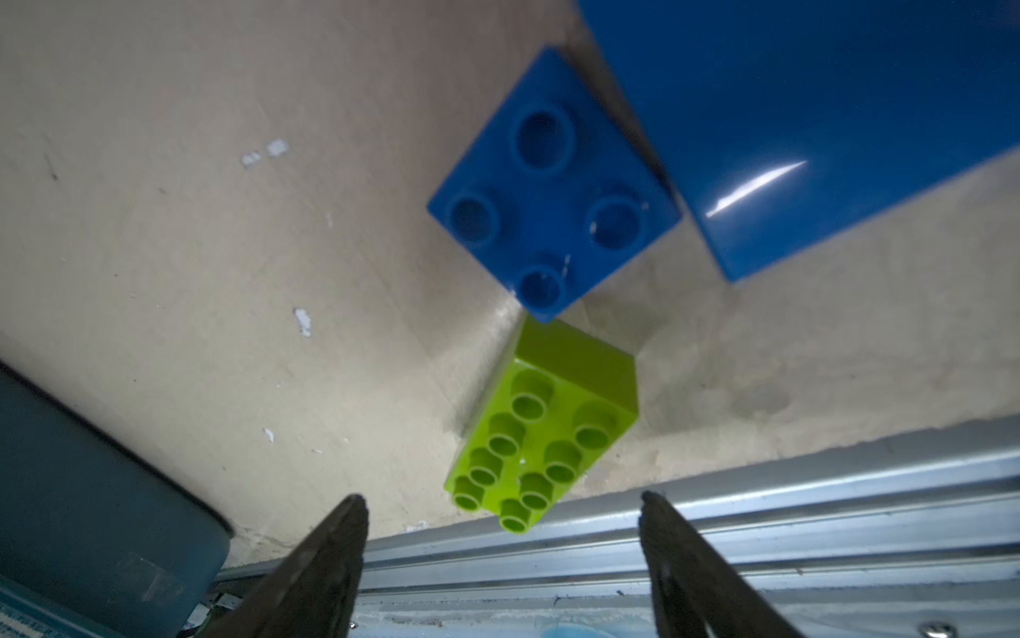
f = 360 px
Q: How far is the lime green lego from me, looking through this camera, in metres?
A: approximately 0.085m
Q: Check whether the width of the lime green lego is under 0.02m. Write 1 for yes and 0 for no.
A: 0
